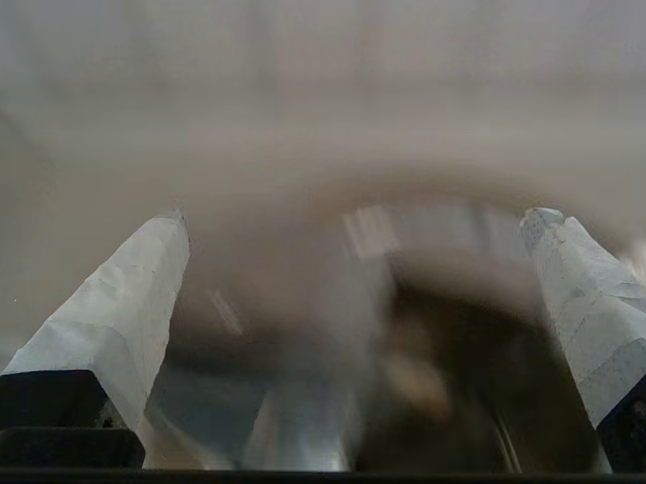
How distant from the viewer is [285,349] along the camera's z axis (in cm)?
24.4

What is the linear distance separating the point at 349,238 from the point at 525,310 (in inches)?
4.61

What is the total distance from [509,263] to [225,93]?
24.5 centimetres

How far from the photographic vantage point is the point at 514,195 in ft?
1.039

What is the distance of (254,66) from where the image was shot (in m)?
0.334

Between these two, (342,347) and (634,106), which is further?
(634,106)

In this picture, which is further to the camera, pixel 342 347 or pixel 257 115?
pixel 257 115

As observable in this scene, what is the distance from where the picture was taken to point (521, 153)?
33.9 cm

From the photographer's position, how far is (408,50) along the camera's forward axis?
0.325 meters

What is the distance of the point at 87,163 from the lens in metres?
0.330

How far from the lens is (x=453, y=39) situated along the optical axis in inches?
12.58

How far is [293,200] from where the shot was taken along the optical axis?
0.307 meters

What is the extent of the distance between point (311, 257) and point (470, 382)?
0.388 feet

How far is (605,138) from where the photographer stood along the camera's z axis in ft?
1.124

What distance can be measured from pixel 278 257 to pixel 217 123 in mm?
137

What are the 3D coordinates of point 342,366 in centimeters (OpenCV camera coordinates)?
(1.1, 6.8, 24.0)

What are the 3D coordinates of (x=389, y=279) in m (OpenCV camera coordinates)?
(0.042, 0.024, 0.276)

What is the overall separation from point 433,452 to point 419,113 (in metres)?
0.247

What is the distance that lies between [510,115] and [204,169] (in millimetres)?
242

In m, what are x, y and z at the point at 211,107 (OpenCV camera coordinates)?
(-0.088, -0.106, 0.347)

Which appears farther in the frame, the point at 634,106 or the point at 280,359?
the point at 634,106
